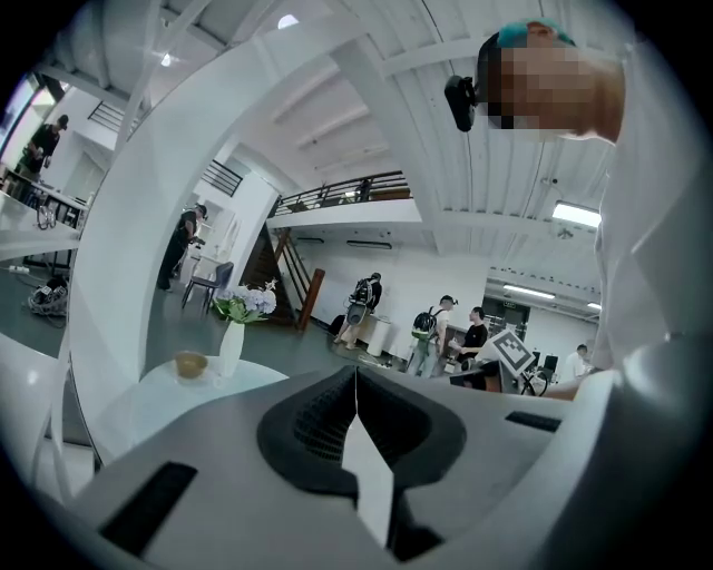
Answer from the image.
Depth to point (441,267), please.
[A] 1 ft
[B] 5 ft
[C] 2 ft
[D] 10 ft
Answer: D
Is point (372,176) or point (316,350) the nearer one?
[A] point (316,350)
[B] point (372,176)
Answer: A
Judging from the image, how far is point (316,350) from point (441,267)?
[A] 4 ft
[B] 9 ft
Answer: B
I'd like to know the distance between point (372,176) and point (303,300).
[A] 10 ft
[B] 18 ft
[C] 31 ft
[D] 55 ft
Answer: A
I'm wondering how far point (362,158) is from point (464,202).
[A] 4 ft
[B] 12 ft
[C] 22 ft
[D] 7 ft
Answer: B
Report the depth value at point (303,300).
[A] 11 ft
[B] 7 ft
Answer: A
Need depth of point (464,202) from the camera.
[A] 49 ft
[B] 12 ft
[C] 6 ft
[D] 25 ft
Answer: C
Is point (362,158) less than 30 ft out from the lens?
[A] Yes
[B] No
Answer: A
